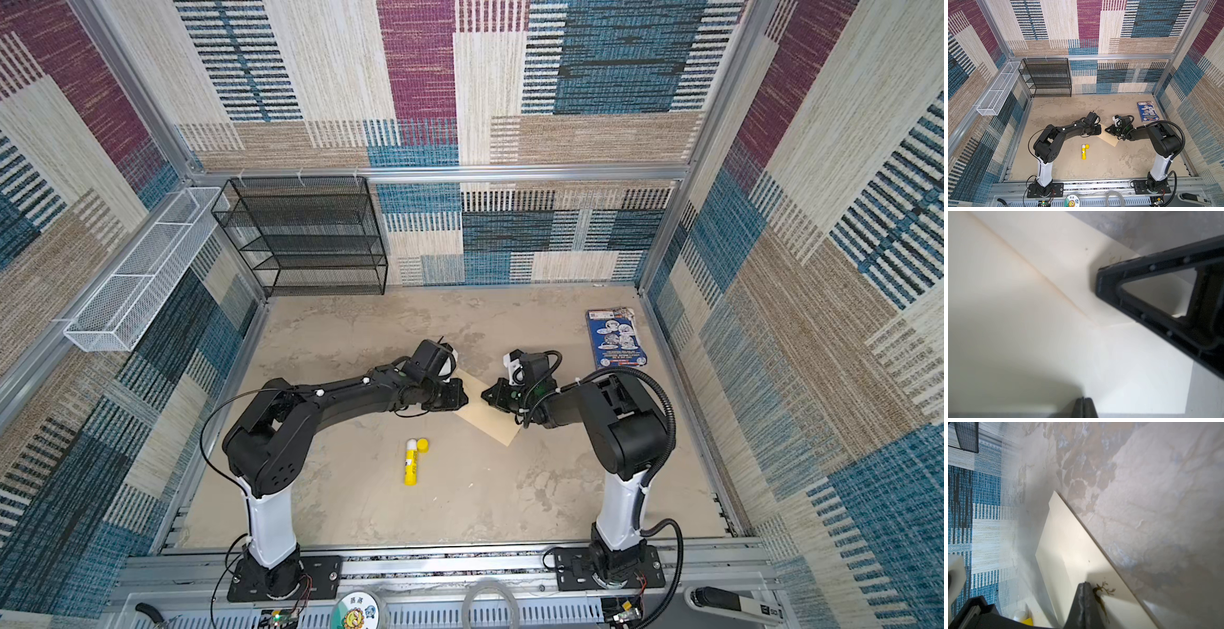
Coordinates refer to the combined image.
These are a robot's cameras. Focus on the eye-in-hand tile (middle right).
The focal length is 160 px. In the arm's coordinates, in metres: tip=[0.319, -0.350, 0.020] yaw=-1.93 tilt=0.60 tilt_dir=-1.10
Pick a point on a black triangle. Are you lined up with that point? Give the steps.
Black triangle: at (1099, 284)
Going straight down, the gripper lands at: (1079, 385)
Offset right in the image ≈ 0.010 m
Offset up in the image ≈ 0.061 m
Image right, in the arm's axes = (cos(yaw), sin(yaw)) = (cos(-1.93), sin(-1.93)) = (-0.352, -0.936)
Image up, in the arm's axes = (-sin(yaw), cos(yaw)) = (0.936, -0.352)
Move = offset right × image right + offset up × image up = 0.010 × (-0.352, -0.936) + 0.061 × (0.936, -0.352) = (0.054, -0.031) m
New position = tip + move = (0.319, -0.350) + (0.054, -0.031) = (0.373, -0.381) m
Distance to move = √(0.054² + (-0.031)²) = 0.062 m
Lined up (within 0.02 m)? 0.062 ≥ 0.02, so no
